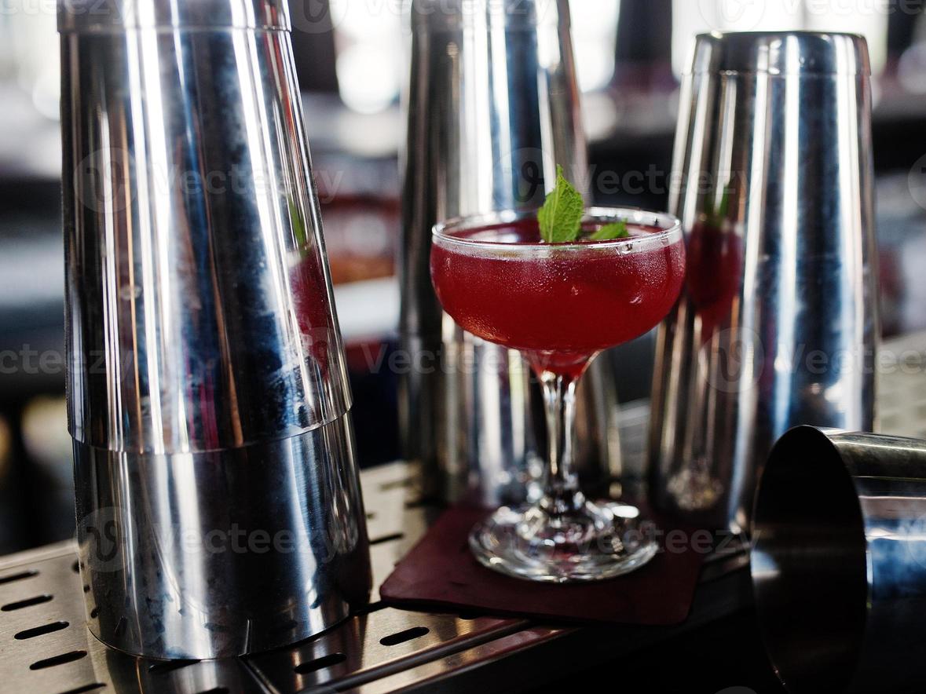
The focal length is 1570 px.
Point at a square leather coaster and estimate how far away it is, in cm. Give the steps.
Position in the image: (550, 600)
Endpoints: (390, 575), (696, 584)
Size in the image = √((696 - 390)² + (584 - 575)²) = 306 px
Physical size ≈ 10.9 cm
Distance from the camera = focal length · physical size / size in the image = 1570 · 10.9 / 306 = 55.9 cm
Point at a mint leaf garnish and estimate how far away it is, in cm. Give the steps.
Position in the image: (570, 217)
Endpoints: (543, 202), (628, 236)
Size in the image = √((628 - 543)² + (236 - 202)²) = 92 px
Physical size ≈ 3.2 cm
Distance from the camera = focal length · physical size / size in the image = 1570 · 3.2 / 92 = 54.6 cm
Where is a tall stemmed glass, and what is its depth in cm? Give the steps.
Position in the image: (559, 351)
Endpoints: (531, 212), (566, 580)
Size in the image = √((566 - 531)² + (580 - 212)²) = 370 px
Physical size ≈ 13.2 cm
Distance from the camera = focal length · physical size / size in the image = 1570 · 13.2 / 370 = 56.0 cm
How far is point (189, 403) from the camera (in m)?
0.492
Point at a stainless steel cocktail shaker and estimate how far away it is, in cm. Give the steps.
Position in the image: (766, 265)
Endpoints: (728, 525), (797, 33)
Size in the image = √((797 - 728)² + (525 - 33)²) = 497 px
Physical size ≈ 18.8 cm
Distance from the camera = focal length · physical size / size in the image = 1570 · 18.8 / 497 = 59.4 cm
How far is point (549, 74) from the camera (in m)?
0.609
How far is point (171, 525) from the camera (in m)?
0.500
